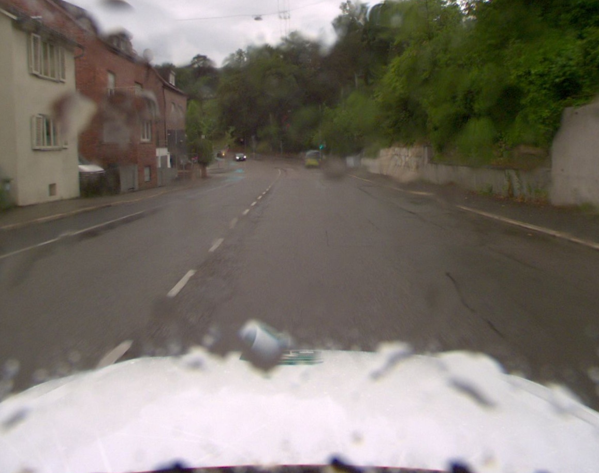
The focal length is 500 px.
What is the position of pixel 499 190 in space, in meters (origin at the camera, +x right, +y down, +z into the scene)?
(6.99, -1.65, 18.03)

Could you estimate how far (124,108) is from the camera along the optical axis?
1050 inches

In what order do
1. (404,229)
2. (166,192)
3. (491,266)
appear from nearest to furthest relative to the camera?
1. (491,266)
2. (404,229)
3. (166,192)

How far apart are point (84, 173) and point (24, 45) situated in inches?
250

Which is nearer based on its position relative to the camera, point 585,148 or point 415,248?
point 415,248

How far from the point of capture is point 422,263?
768cm

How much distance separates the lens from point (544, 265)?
24.9ft

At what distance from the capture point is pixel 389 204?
1727 centimetres

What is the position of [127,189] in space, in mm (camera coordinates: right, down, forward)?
(-9010, -2430, 25570)

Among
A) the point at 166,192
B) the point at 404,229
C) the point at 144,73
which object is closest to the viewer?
the point at 404,229

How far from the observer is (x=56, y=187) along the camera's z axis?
63.1ft

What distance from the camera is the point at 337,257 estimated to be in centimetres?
804

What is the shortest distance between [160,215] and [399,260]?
8579 millimetres

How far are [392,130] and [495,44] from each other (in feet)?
81.8

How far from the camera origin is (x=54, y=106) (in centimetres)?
1871

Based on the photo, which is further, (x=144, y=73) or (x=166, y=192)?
(x=144, y=73)

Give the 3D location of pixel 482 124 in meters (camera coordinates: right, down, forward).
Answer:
(7.47, -4.59, 20.63)

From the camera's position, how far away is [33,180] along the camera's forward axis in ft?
57.3

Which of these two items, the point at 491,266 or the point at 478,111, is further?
the point at 478,111

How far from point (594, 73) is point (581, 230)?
4.29 meters

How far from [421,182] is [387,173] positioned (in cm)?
1144

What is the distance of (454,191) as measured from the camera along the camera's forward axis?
67.7ft

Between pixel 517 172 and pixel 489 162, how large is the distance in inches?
122
